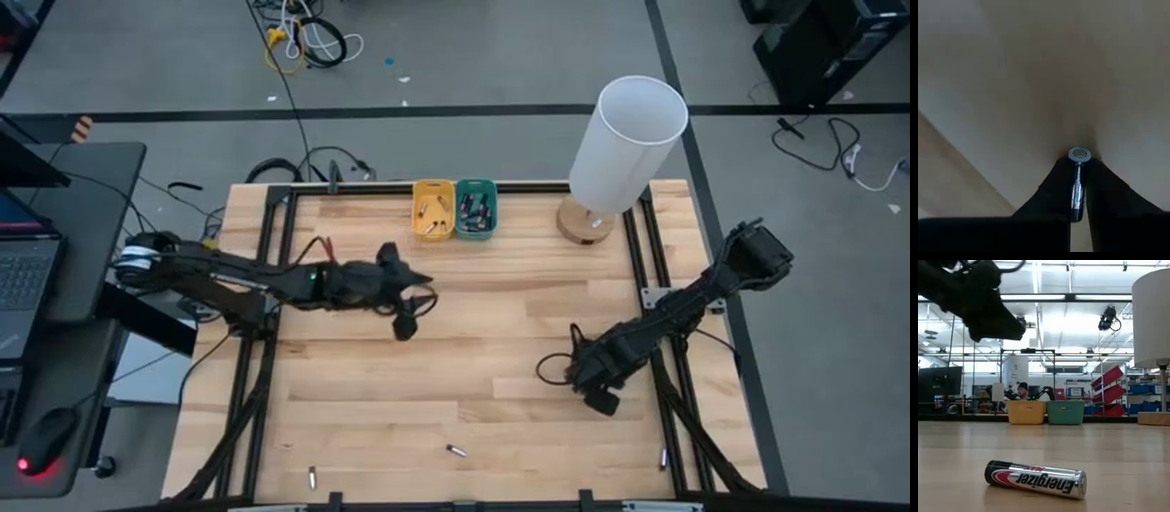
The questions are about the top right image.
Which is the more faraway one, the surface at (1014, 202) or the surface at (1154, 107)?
surface at (1014, 202)
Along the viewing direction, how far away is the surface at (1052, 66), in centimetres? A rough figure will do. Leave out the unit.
8
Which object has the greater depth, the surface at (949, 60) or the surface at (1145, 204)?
surface at (949, 60)
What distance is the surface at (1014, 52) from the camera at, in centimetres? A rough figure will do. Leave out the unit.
8
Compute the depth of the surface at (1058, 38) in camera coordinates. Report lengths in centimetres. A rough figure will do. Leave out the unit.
8
